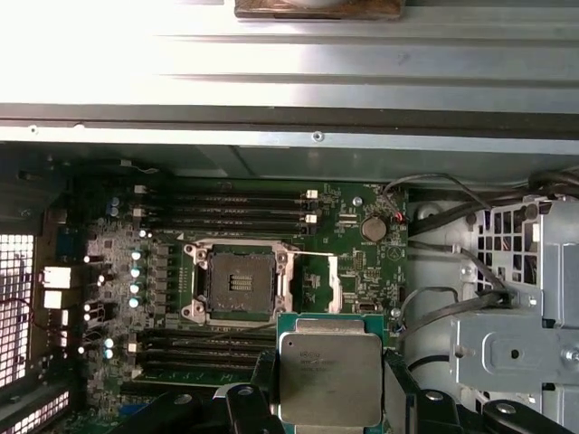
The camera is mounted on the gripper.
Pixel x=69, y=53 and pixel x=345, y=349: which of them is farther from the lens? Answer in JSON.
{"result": "pixel x=69, y=53"}
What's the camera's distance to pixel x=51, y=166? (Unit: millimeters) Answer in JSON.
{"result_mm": 260}
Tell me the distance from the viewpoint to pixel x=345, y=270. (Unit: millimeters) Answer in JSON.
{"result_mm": 312}
